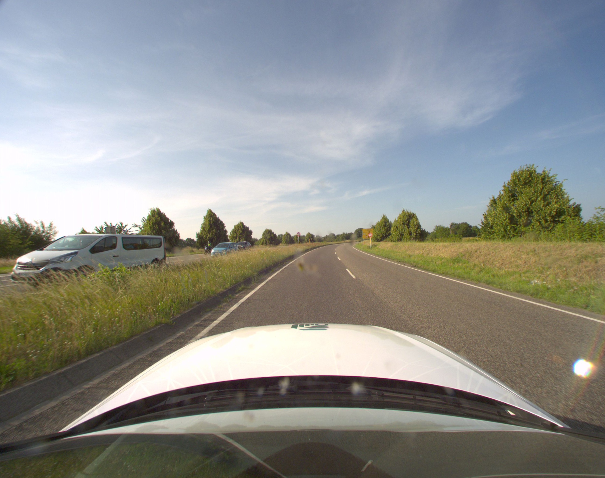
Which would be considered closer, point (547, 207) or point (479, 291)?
point (479, 291)

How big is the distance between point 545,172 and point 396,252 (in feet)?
37.8

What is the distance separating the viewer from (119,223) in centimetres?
4558

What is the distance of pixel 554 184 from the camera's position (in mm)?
15405

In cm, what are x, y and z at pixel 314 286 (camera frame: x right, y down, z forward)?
(27, 163, 770)

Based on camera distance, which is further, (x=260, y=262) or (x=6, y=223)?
(x=6, y=223)

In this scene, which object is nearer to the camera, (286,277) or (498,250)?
(286,277)

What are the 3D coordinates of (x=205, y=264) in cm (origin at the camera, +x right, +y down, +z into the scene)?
(-454, 118, 1020)

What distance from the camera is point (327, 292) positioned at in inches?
270

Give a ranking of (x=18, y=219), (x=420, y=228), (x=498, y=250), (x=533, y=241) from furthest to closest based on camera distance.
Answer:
(x=18, y=219) > (x=420, y=228) > (x=533, y=241) > (x=498, y=250)

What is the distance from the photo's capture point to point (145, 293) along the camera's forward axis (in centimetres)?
468

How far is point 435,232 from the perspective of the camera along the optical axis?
2925 inches

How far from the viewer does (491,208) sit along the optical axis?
57.9 ft

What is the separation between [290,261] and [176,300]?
12534 mm

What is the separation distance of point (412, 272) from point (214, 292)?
8.99 metres

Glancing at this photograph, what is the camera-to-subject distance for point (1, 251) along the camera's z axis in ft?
87.5

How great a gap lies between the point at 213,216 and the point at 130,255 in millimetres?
44840

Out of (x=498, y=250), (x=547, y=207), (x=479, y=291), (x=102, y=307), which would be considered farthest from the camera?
(x=547, y=207)

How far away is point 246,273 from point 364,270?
617cm

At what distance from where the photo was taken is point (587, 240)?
9.03m

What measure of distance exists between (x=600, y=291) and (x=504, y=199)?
13.8 meters

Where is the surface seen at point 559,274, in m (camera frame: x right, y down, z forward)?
(8.03, 1.16, 7.19)

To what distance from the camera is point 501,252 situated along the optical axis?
10.5 m
